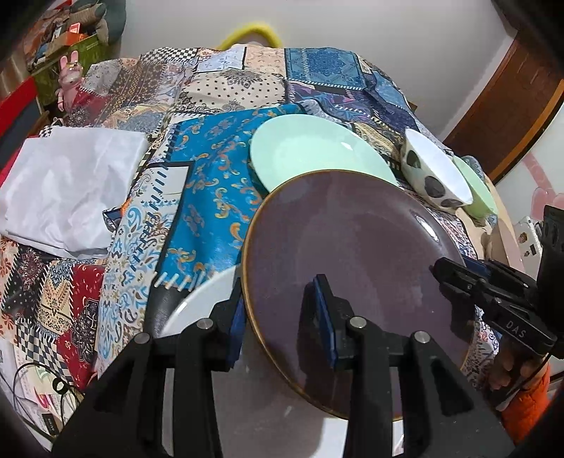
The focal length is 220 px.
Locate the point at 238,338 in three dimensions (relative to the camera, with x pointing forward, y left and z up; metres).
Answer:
(0.080, 0.019, -0.046)

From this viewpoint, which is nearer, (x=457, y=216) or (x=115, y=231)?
(x=115, y=231)

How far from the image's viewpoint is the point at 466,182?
0.255 meters

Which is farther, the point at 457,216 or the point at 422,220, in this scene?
the point at 457,216

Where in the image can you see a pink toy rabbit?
[70, 81]

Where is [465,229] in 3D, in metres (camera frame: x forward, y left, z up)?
(0.247, -0.283, -0.003)

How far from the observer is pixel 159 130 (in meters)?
0.380

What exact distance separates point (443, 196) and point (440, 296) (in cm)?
14.3

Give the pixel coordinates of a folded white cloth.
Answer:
(70,183)

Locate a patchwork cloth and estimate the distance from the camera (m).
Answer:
(212,183), 0.176 m

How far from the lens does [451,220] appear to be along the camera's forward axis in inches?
9.50

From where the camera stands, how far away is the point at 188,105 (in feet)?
1.159

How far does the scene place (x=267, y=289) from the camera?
4.23 inches

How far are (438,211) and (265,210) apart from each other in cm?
24.9

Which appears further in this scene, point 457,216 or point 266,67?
point 266,67

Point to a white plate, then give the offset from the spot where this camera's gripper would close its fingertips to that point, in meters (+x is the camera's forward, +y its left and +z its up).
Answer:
(197, 302), offset (-0.016, 0.050, -0.009)

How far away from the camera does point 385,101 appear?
50.0 centimetres

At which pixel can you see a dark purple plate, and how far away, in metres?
[353, 247], 0.148 metres

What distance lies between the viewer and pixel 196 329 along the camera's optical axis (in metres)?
0.071

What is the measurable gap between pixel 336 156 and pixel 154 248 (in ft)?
0.744

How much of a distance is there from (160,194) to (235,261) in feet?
0.417

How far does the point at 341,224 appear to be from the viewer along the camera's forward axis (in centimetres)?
15.4
